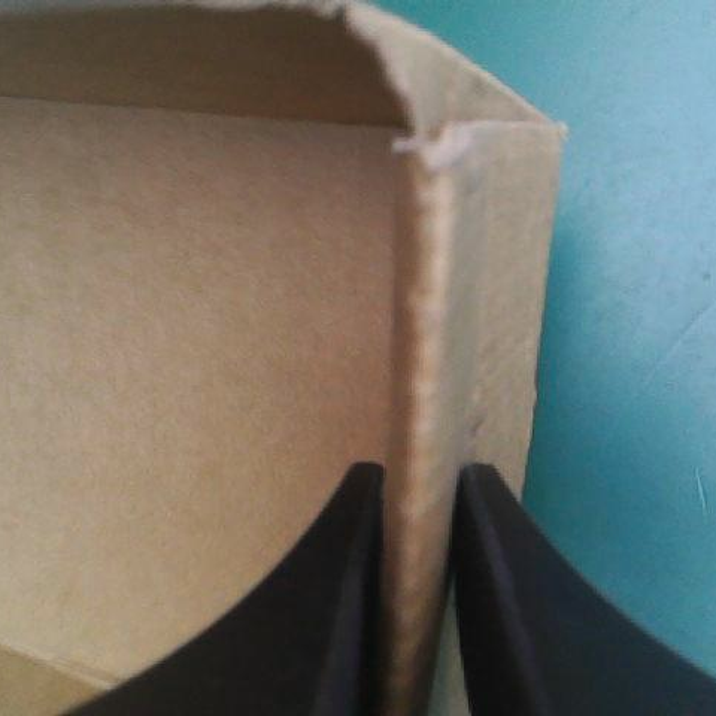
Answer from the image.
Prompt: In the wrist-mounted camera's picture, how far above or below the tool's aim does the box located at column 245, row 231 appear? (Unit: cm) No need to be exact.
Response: 3 cm up

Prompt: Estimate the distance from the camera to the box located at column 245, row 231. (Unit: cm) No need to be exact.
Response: 20 cm

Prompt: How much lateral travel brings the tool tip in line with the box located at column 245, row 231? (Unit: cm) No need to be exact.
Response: 5 cm to the left

